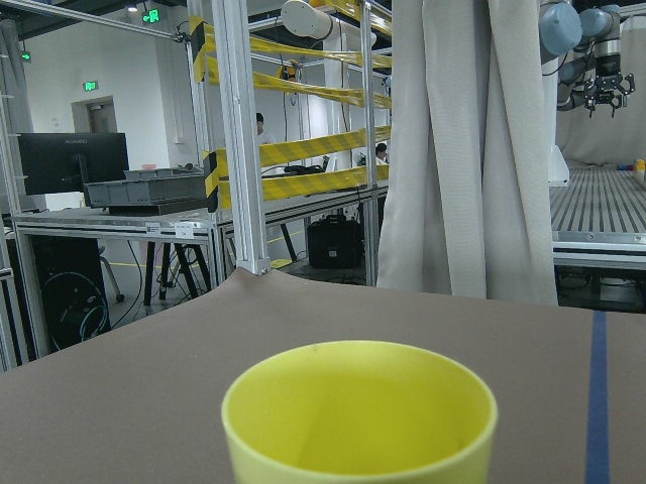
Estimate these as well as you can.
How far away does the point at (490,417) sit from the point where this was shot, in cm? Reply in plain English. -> Maybe 12.4 cm.
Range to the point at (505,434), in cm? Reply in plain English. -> The point at (505,434) sits about 25.7 cm away.
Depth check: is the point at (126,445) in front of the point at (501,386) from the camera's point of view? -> Yes.
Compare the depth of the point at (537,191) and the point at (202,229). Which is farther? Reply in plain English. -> That's the point at (202,229).
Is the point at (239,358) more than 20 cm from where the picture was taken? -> Yes.
